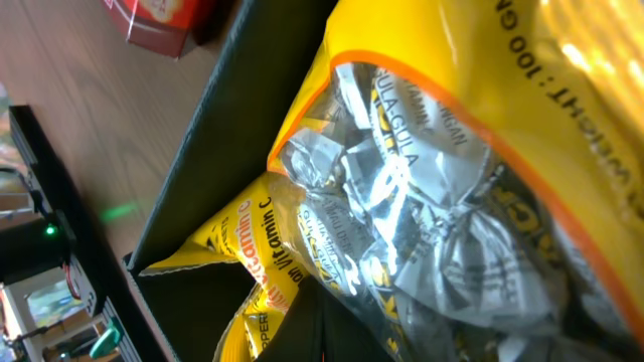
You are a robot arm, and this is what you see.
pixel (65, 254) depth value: 15.0 inches.
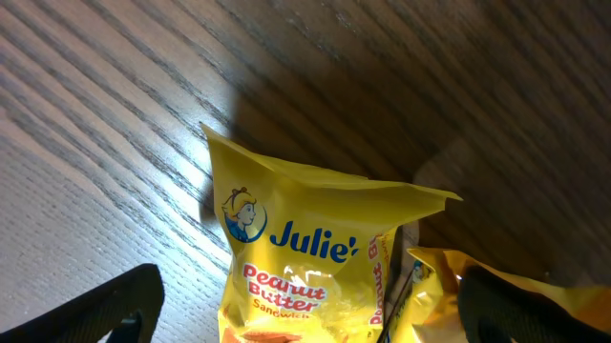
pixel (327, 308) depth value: 3.3 inches.
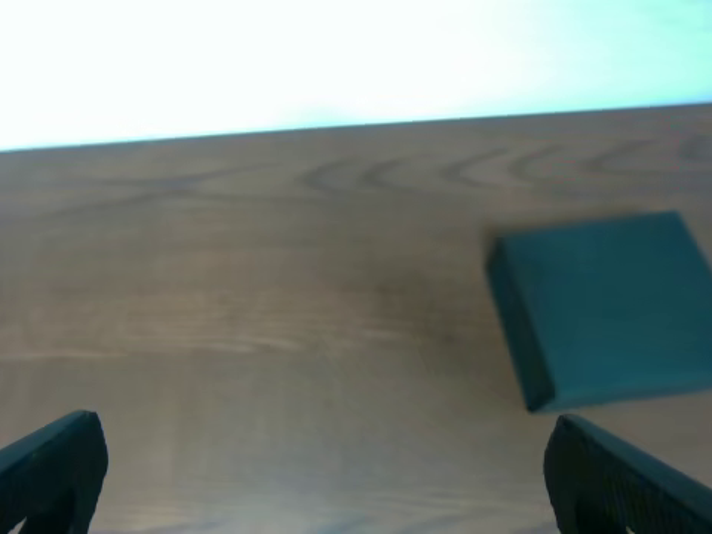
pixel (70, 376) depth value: 21.9 inches.
